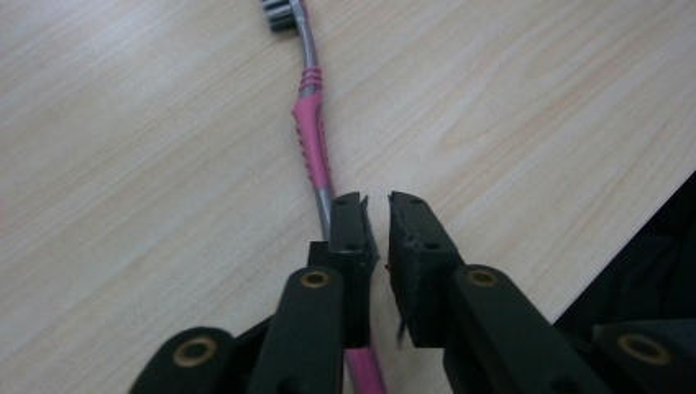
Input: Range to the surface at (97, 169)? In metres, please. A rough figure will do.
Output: 0.14 m
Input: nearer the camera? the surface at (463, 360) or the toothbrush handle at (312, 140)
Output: The surface at (463, 360)
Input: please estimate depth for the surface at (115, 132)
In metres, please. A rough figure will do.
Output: 0.14 m
